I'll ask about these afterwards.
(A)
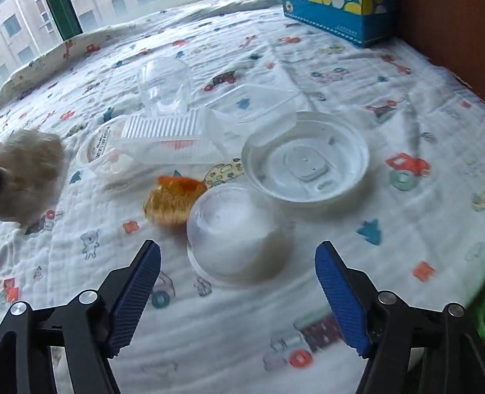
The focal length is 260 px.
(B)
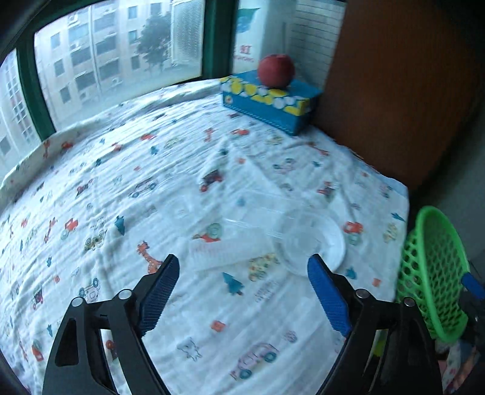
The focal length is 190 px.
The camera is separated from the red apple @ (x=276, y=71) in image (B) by 310 millimeters.
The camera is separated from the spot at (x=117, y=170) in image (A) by 236 millimeters.
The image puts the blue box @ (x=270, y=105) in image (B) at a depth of 357 millimeters.
